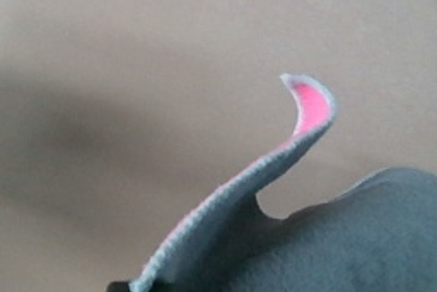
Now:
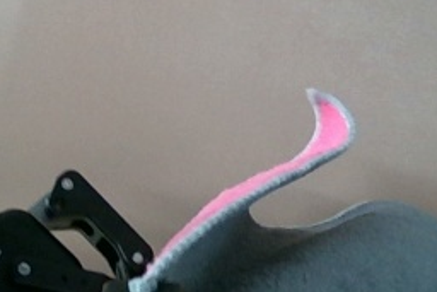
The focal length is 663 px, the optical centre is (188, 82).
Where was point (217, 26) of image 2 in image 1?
[213, 0]
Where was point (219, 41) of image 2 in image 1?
[215, 15]
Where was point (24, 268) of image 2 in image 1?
moved
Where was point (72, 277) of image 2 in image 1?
moved
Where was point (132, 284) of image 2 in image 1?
on the gripper
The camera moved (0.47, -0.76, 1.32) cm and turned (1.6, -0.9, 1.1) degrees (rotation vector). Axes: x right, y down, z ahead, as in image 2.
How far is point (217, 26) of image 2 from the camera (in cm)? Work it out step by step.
In image 1: (213, 0)
Lens distortion: small
With the camera's turn undone = (213, 0) rotated by (-1.6, 0.9, -1.1) degrees = (222, 18)
Shift in y = 18 - 26 = -8 px, too small to triangulate
Estimated depth ≈ 53.4 cm
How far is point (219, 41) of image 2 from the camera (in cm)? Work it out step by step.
In image 1: (215, 15)
Lens distortion: small
With the camera's turn undone = (215, 15) rotated by (-1.6, 0.9, -1.1) degrees = (224, 33)
Shift in y = 33 - 41 = -8 px, too small to triangulate
Estimated depth ≈ 53.2 cm
